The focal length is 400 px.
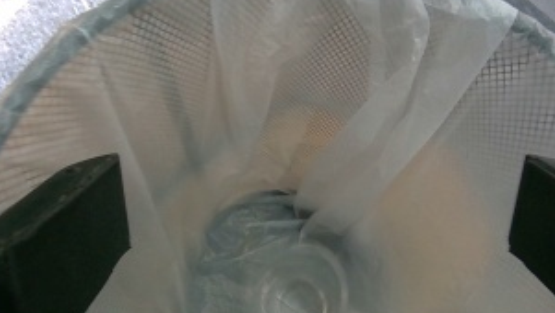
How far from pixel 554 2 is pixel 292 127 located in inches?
59.73

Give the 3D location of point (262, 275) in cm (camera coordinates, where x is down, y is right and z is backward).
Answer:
(10.7, -1.3, -36.3)

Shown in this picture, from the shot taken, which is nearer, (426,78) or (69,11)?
(426,78)

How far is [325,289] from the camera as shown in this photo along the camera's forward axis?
35.6cm

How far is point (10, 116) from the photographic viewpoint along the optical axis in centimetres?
13.0

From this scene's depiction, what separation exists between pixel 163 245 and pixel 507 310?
0.650ft

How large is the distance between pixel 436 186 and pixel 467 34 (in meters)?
0.100

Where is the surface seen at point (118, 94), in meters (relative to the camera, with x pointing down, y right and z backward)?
(-0.026, -0.067, -0.170)

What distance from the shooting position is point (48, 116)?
0.142 meters

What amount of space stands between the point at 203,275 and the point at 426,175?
21.7 centimetres

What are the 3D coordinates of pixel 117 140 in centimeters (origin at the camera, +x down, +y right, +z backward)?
(-0.7, -7.1, -17.8)

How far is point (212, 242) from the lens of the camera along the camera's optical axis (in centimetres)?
37.0

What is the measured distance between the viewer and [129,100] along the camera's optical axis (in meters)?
0.177

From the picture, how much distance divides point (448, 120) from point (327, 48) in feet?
0.240

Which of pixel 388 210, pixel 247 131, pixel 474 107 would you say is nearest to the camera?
pixel 474 107

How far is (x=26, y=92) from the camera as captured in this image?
134 mm

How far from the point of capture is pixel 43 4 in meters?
1.305

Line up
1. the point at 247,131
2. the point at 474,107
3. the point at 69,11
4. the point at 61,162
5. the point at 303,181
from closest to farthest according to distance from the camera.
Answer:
1. the point at 61,162
2. the point at 474,107
3. the point at 247,131
4. the point at 303,181
5. the point at 69,11

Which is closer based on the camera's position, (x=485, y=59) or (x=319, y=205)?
(x=485, y=59)

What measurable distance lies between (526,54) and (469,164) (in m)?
0.066

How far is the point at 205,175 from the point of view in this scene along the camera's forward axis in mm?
290

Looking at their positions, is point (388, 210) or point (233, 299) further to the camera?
point (233, 299)

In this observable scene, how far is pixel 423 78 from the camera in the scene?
19.5 cm
